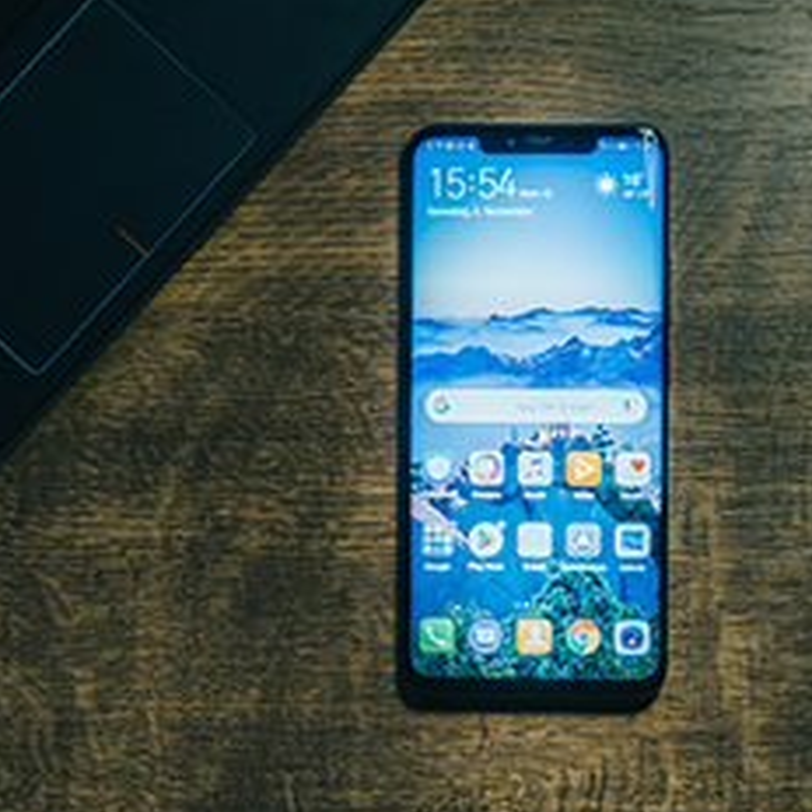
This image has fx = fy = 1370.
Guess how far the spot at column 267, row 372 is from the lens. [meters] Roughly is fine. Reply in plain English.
The estimated depth of the spot at column 267, row 372 from the camera is 0.38 m.

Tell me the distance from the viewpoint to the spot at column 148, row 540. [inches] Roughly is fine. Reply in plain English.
In this image, the depth of the spot at column 148, row 540 is roughly 15 in.

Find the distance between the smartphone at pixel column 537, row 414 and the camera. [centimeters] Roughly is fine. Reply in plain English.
From where the picture was taken, the smartphone at pixel column 537, row 414 is about 38 cm away.

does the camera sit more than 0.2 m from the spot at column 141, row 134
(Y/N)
Y

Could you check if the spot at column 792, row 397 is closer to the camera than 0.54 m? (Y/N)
Y

